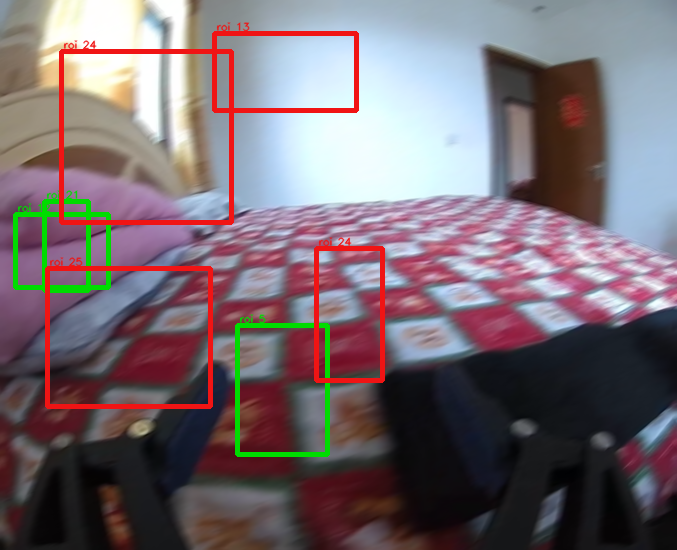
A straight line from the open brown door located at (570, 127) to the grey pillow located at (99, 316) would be 11.4 ft long.
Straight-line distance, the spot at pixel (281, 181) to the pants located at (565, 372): 7.8 ft.
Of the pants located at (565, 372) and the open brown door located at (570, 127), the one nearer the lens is the pants.
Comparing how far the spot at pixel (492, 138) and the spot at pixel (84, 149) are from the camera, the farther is the spot at pixel (492, 138).
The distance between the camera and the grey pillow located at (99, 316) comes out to 0.9 ft.
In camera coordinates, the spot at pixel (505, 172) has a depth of 13.6 ft.
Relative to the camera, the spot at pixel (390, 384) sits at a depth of 0.8 ft.
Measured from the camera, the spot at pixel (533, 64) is 7.1 ft away.
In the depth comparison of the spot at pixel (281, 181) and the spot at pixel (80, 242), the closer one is the spot at pixel (80, 242).
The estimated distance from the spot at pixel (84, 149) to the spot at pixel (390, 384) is 3.4 ft.
